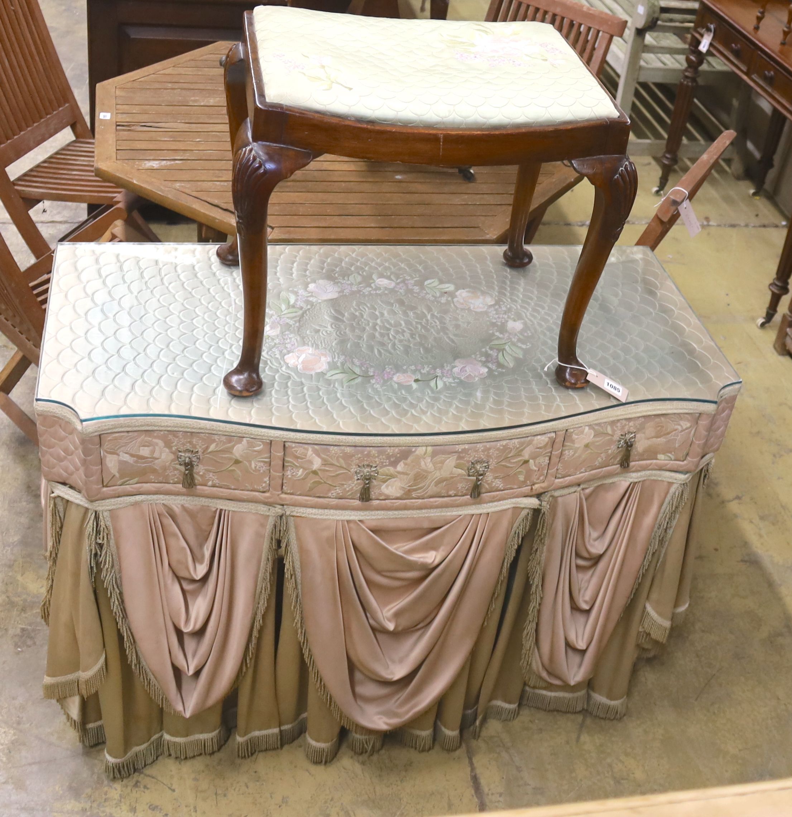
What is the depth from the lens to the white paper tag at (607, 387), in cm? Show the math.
Edge pixels: (586, 371), (627, 397)
Actual size across the line of sight ≈ 9.3 cm
Apparent size = sqrt((627 - 586)^2 + (397 - 371)^2) = 49 px
Focal length ≈ 920 px
Distance = focal length * actual size / apparent size = 920 * 9.3 / 49 = 174.6 cm
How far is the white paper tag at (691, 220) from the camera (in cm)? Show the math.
Edge pixels: (682, 201), (697, 234)
Actual size across the line of sight ≈ 7.4 cm
Apparent size = sqrt((697 - 682)^2 + (234 - 201)^2) = 36 px
Distance = focal length * actual size / apparent size = 920 * 7.4 / 36 = 189.1 cm
